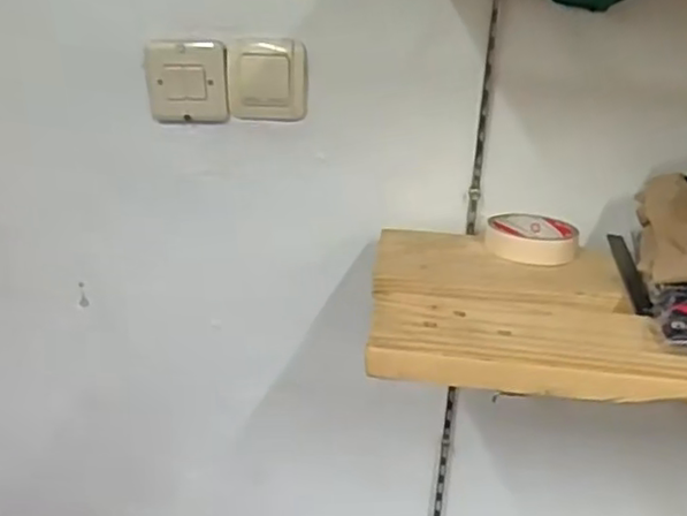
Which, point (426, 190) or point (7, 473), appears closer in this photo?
point (426, 190)

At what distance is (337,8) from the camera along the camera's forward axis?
734mm

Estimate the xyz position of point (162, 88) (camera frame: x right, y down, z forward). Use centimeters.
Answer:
(-18.6, -17.5, 75.9)

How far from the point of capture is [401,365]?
495 millimetres

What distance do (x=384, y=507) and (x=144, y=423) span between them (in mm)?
323

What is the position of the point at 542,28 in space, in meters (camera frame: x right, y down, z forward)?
(0.194, -0.224, 0.715)

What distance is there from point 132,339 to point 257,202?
0.766 ft

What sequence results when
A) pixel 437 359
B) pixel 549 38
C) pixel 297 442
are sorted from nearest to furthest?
pixel 437 359, pixel 549 38, pixel 297 442

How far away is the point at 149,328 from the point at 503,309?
0.46 m

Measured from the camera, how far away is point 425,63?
0.74 m

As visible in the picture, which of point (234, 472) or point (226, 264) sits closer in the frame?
point (226, 264)

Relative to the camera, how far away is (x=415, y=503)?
3.006 feet

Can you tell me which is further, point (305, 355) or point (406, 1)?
point (305, 355)

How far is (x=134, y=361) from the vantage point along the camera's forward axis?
0.88 m

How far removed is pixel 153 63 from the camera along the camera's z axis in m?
0.75

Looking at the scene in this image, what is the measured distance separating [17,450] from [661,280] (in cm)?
81.1

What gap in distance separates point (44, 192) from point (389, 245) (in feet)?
1.35

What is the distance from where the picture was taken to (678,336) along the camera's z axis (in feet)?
1.69

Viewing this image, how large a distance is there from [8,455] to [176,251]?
39.5 cm

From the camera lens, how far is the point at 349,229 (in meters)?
0.80

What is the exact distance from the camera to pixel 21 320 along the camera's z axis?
88.6cm

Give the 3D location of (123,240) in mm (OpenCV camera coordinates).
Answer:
(-247, -20, 826)

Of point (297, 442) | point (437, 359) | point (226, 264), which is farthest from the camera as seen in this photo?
point (297, 442)
